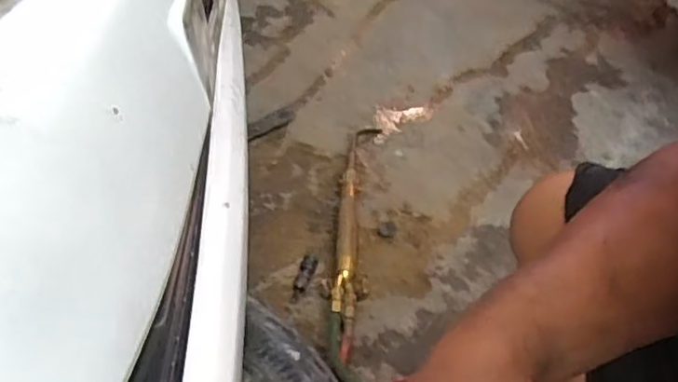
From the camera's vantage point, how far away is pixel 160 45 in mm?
458

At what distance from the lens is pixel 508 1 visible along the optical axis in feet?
5.53

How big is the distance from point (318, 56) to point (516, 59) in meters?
0.38

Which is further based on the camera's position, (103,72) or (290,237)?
(290,237)

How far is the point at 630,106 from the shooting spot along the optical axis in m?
1.26

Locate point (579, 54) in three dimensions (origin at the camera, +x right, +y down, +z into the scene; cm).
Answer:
(48.6, -27.5, 133.8)

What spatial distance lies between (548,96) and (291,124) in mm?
492

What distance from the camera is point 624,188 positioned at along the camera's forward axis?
42.7cm

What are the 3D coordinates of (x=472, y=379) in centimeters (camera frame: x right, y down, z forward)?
(6.1, 8.7, 30.4)

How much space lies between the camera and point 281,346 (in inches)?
25.71

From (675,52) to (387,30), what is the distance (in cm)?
61.3

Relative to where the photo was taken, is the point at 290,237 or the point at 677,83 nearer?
the point at 290,237

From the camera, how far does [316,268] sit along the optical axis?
904 mm

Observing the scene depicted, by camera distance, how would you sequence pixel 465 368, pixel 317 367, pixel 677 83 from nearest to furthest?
1. pixel 465 368
2. pixel 317 367
3. pixel 677 83

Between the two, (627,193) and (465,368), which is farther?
(627,193)

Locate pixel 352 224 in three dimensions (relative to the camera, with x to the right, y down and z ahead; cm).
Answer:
(2.0, 4.9, 97.5)

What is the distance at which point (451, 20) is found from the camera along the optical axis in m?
1.59

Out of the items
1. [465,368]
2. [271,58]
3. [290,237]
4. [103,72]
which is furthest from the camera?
[271,58]

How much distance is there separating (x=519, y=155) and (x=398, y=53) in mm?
481

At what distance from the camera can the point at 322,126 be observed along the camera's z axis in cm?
108.6

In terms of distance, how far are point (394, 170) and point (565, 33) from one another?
0.56m

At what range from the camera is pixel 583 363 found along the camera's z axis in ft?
1.19
